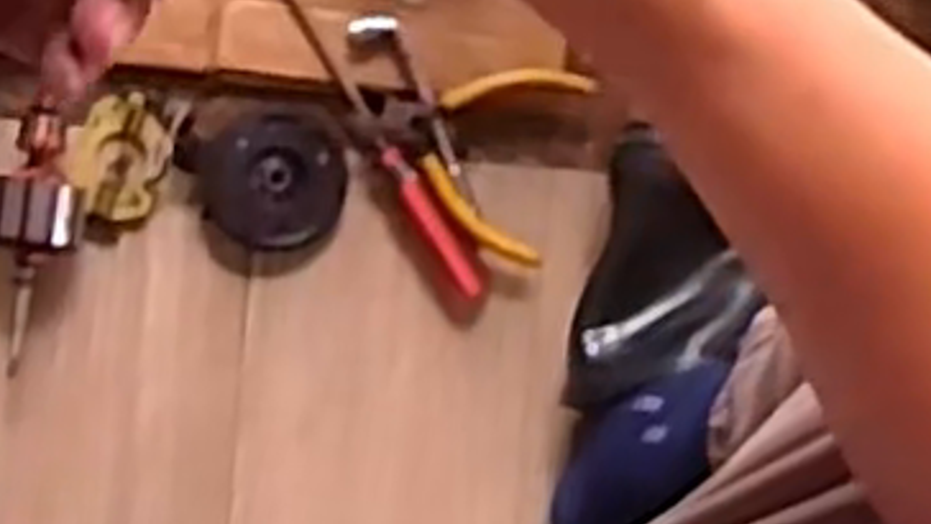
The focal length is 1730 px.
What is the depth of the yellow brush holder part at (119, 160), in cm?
84.7
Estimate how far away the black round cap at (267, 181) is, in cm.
84.6
